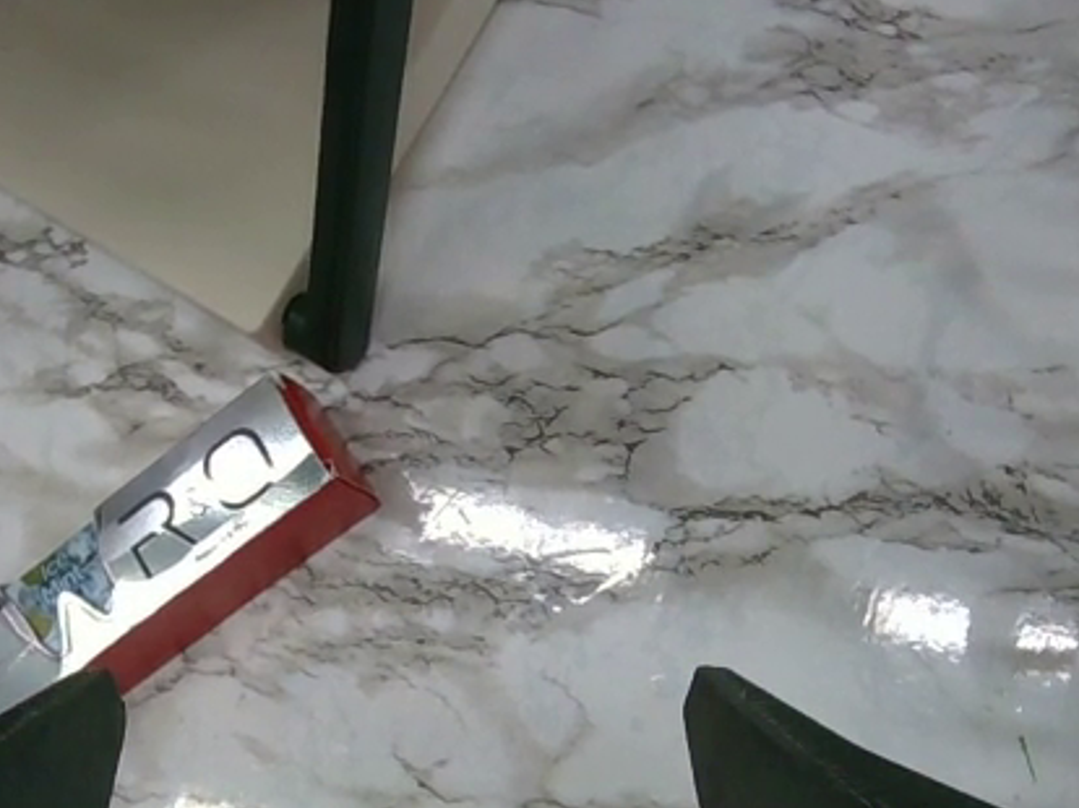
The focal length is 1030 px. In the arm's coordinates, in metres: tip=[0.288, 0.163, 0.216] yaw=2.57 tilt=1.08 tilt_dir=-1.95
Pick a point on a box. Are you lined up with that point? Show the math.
Box: pixel (261, 488)
Where the gripper would land, going straight down: (623, 716)
Offset right in the image ~ -0.110 m
Offset up in the image ~ 0.075 m
Image right, in the arm's axes = (cos(yaw), sin(yaw)) = (cos(2.57), sin(2.57)) = (-0.841, 0.541)
Image up, in the arm's axes = (-sin(yaw), cos(yaw)) = (-0.541, -0.841)
Move = offset right * image right + offset up * image up = -0.110 * (-0.841, 0.541) + 0.075 * (-0.541, -0.841) = (0.052, -0.123) m
Goal = tip + move = (0.288, 0.163) + (0.052, -0.123) = (0.340, 0.040) m
Length of the move = sqrt(0.052**2 + (-0.123)**2) = 0.134 m
Lined up (within 0.02 m)? 0.134 >= 0.02, so no
